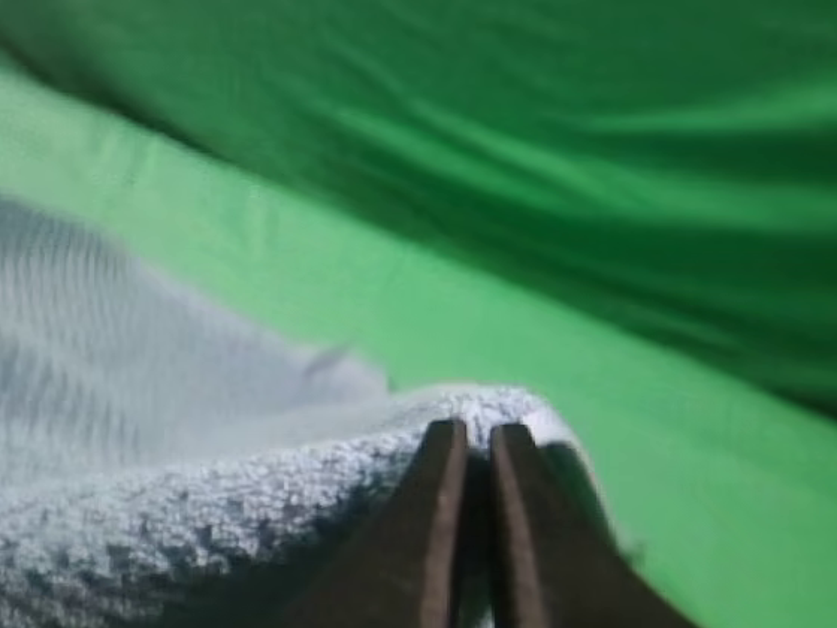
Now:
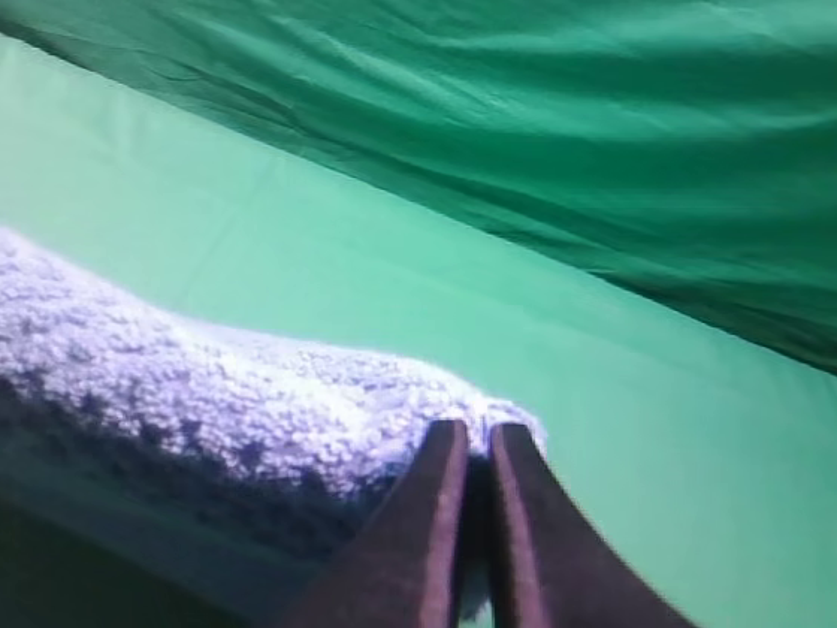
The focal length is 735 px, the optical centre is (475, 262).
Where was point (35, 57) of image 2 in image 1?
[175, 151]
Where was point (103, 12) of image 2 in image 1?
[243, 106]
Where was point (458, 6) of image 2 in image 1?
[611, 87]
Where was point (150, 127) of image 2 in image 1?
[281, 219]
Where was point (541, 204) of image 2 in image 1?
[700, 304]
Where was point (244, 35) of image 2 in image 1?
[378, 124]
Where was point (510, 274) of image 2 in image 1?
[665, 386]
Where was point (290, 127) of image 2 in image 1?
[421, 218]
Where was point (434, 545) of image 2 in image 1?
on the gripper
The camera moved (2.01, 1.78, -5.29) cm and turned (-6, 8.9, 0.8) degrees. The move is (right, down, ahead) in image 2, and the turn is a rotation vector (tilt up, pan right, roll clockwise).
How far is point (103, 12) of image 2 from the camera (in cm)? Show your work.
In image 1: (243, 106)
Lens distortion: small
Without the rotation = (243, 106) rotated by (6, -8.9, -0.8) degrees = (98, 14)
Disparity in x = 98 − 103 = -5 px, too small to triangulate
Depth ≈ 57.1 cm
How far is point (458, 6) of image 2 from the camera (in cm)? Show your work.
In image 1: (611, 87)
Lens distortion: small
Without the rotation = (611, 87) rotated by (6, -8.9, -0.8) degrees = (495, 6)
Disparity in x = 495 − 458 = 37 px
Pixels from centre = 495 − 475 = 20 px
Depth = (focal length × move right − pixels from centre × move ahead) / disparity = (735 × 2.01 − 20 × (-5.29)) / 37 = (1477.35 − (-105.8)) / 37 = 1583.15 / 37 = 42.8 cm
